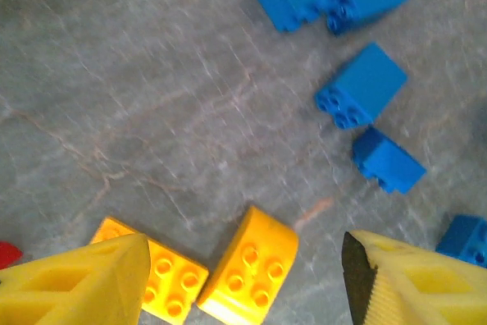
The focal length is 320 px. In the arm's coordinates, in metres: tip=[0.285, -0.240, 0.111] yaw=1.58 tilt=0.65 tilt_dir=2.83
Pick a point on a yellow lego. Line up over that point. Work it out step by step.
Yellow lego: at (242, 288)
Where the gripper would land: (206, 215)
Error right in the picture ≈ 0.017 m
Error up in the picture ≈ -0.035 m
Picture right, in the arm's axes = (cos(yaw), sin(yaw)) = (cos(1.58), sin(1.58)) = (-0.009, 1.000)
Picture up, in the arm's axes = (-sin(yaw), cos(yaw)) = (-1.000, -0.009)
Move = error right * picture right + error up * picture up = 0.017 * (-0.009, 1.000) + (-0.035) * (-1.000, -0.009) = (0.035, 0.017) m
New position = tip + move = (0.285, -0.240) + (0.035, 0.017) = (0.320, -0.223) m
Distance to move = sqrt(0.035^2 + 0.017^2) = 0.039 m
Lined up to begin with (within 0.02 m)? 0.039 >= 0.02, so no
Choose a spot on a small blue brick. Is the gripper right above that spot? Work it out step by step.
Small blue brick: at (379, 158)
Where the gripper would land: (206, 215)
Error right in the picture ≈ 0.094 m
Error up in the picture ≈ 0.032 m
Picture right, in the arm's axes = (cos(yaw), sin(yaw)) = (cos(1.58), sin(1.58)) = (-0.009, 1.000)
Picture up, in the arm's axes = (-sin(yaw), cos(yaw)) = (-1.000, -0.009)
Move = error right * picture right + error up * picture up = 0.094 * (-0.009, 1.000) + 0.032 * (-1.000, -0.009) = (-0.033, 0.094) m
New position = tip + move = (0.285, -0.240) + (-0.033, 0.094) = (0.252, -0.146) m
Distance to move = sqrt((-0.033)^2 + 0.094^2) = 0.100 m
Lined up (within 0.02 m)? 0.100 >= 0.02, so no
